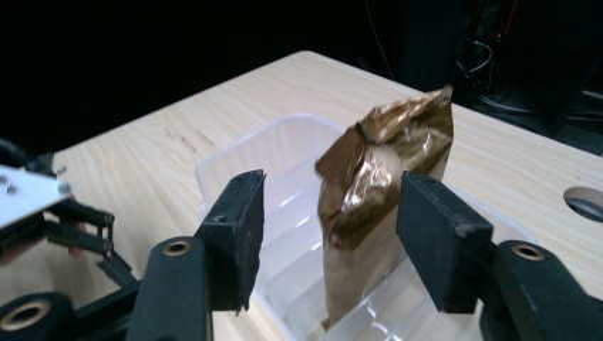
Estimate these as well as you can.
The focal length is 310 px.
Which is closest to the camera between the crinkled golden-brown pouch near (384, 206) and the point at (552, 226)? the crinkled golden-brown pouch near (384, 206)
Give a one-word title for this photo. Gripper
How far into the scene is the point at (111, 240), counting from the camera in inches? around 9.8 inches
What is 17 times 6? 102
Please determine how far apart the point at (379, 176) and the crinkled golden-brown pouch near (384, 206) are. (in inches) around 0.5 inches
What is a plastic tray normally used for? Holding or carrying items
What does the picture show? A black robotic gripper is positioned around a crinkled gold packet standing in a translucent plastic tray on a light wooden table.
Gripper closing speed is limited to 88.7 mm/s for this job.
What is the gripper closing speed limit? 88.7 mm/s
